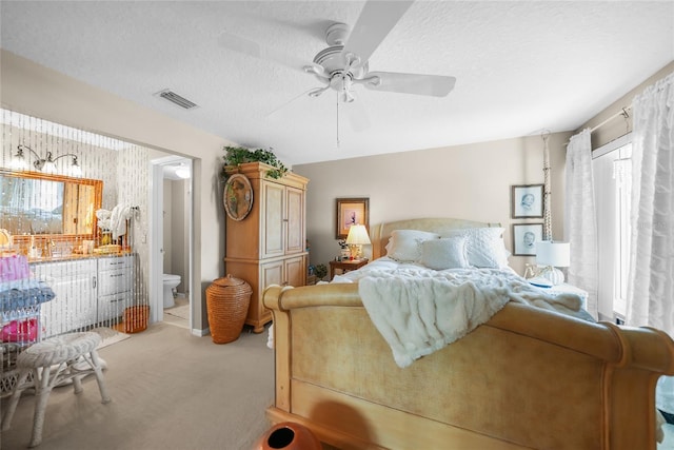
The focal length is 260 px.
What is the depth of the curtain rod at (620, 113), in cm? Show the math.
Opposite edges: (589, 129), (630, 114)
True size ≈ 37.8 cm
Size in the image = √((630 - 589)² + (129 - 114)²) = 44 px
Distance = focal length · true size / size in the image = 260 · 37.8 / 44 = 223.4 cm
